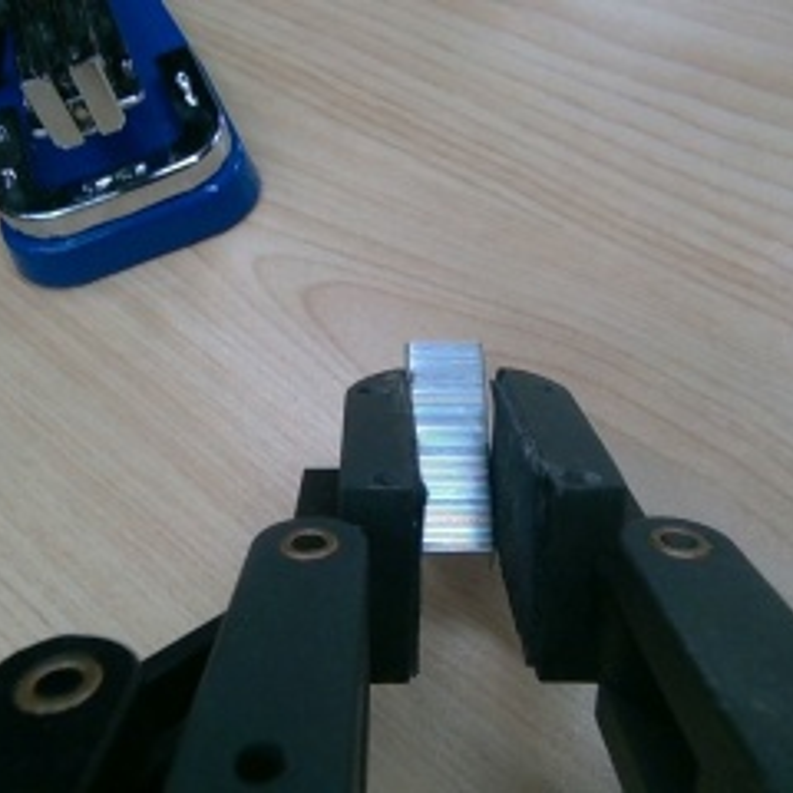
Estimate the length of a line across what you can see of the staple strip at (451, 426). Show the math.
Actual span ≈ 2.9 cm
Opposite edges: (445, 342), (461, 553)
Span in the image = √((461 − 445)² + (553 − 342)²) = 212 px
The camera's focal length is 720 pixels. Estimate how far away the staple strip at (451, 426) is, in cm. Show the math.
Depth = focal length × actual span / span in the image = 720 × 2.9 / 212 = 9.8 cm
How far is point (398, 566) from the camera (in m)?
0.07
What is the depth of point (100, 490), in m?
0.13
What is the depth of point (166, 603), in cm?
11.8
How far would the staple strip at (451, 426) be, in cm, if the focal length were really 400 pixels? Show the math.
Depth = focal length × actual span / span in the image = 400 × 2.9 / 212 = 5.5 cm
